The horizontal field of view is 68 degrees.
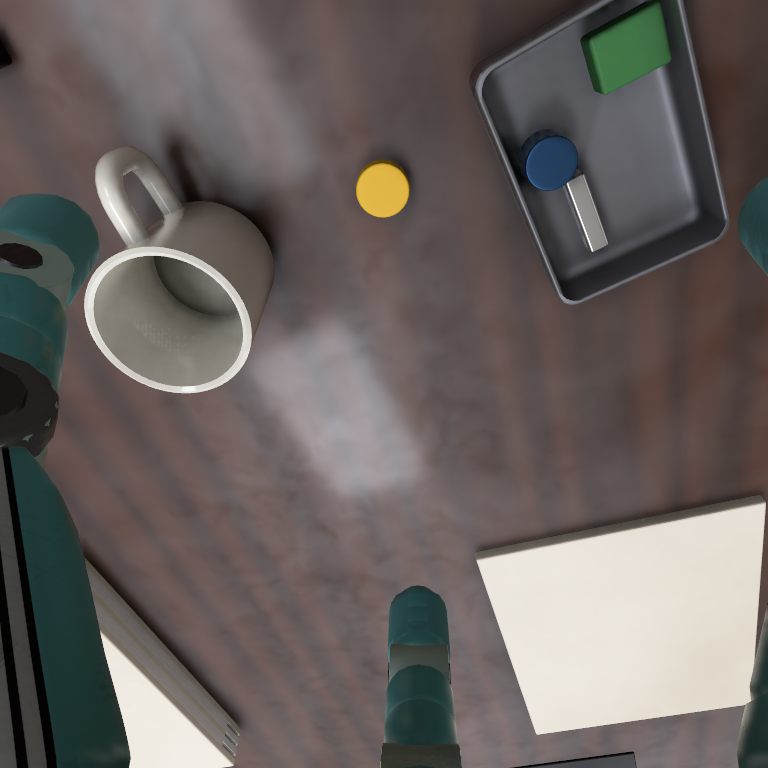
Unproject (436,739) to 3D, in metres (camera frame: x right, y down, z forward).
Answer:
(0.012, 0.081, 0.129)

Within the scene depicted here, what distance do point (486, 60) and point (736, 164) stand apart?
0.147 meters

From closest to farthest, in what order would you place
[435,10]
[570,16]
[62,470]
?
[570,16], [435,10], [62,470]

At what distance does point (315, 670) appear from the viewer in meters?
0.566

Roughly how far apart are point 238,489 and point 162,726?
0.300m

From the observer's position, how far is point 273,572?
0.484m

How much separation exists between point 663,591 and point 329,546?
284 millimetres

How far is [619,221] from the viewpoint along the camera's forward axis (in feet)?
1.026

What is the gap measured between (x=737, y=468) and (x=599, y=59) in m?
0.308

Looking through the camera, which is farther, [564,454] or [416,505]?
[416,505]

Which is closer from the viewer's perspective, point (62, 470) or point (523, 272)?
point (523, 272)

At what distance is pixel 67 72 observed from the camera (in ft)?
0.909

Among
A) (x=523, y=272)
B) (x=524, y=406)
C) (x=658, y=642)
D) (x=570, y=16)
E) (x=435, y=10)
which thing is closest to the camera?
(x=570, y=16)

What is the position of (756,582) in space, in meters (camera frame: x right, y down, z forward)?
(0.309, 0.165, 0.471)

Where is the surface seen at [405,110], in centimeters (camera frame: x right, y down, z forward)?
(1.1, -13.8, 28.5)

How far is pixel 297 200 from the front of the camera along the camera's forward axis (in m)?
0.311

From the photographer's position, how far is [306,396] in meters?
0.383

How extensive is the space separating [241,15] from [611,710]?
2.208 feet

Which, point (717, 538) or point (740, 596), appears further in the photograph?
point (740, 596)

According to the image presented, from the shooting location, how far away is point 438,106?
0.284m

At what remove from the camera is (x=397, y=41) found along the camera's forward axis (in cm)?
26.9

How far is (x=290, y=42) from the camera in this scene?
0.884 feet

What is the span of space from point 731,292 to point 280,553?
0.376 metres
